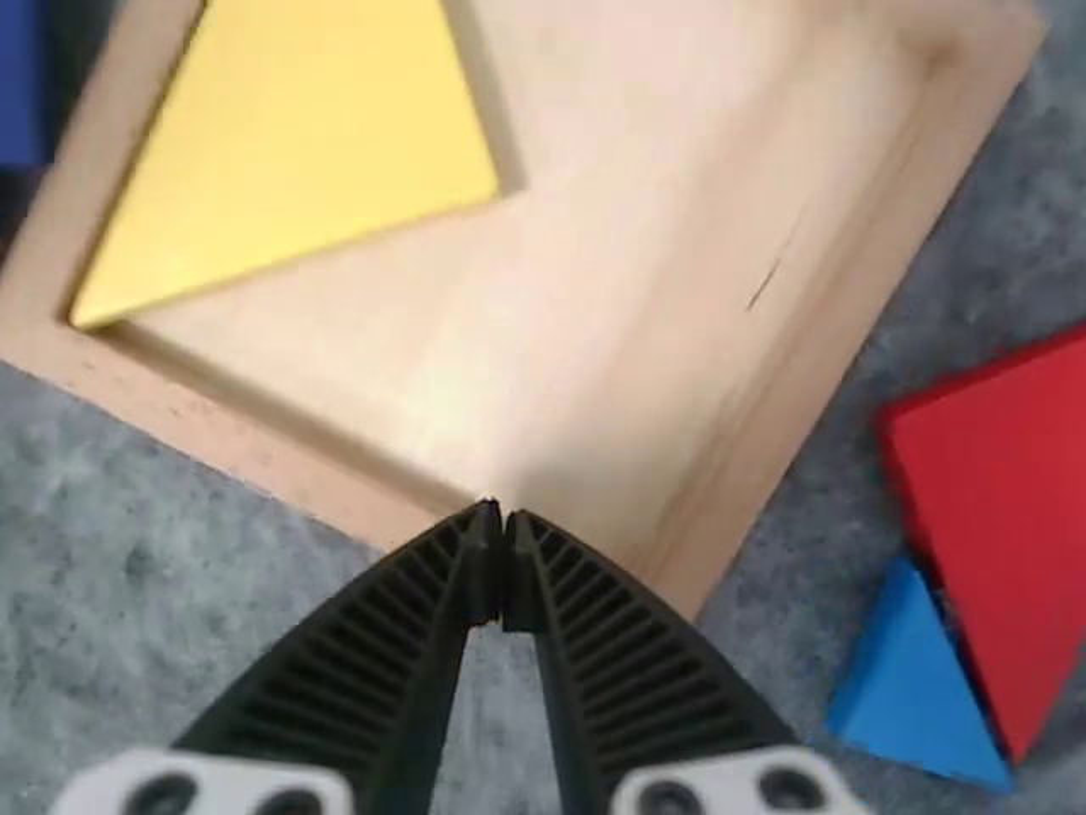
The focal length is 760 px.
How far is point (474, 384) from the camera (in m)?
0.127
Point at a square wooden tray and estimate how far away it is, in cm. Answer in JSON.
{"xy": [613, 348], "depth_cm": 12.7}
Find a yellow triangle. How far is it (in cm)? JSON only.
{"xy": [314, 128], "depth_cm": 11.3}
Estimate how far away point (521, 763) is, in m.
0.139
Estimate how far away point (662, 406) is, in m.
0.129
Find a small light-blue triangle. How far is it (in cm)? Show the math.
Pixel: (906, 708)
Edges: (830, 729), (962, 671)
Span in pixels = √((962 − 830)² + (729 − 671)²) = 144 px
Real span ≈ 2.4 cm
Distance from the camera = focal length × real span / span in pixels = 760 × 2.4 / 144 = 12.7 cm
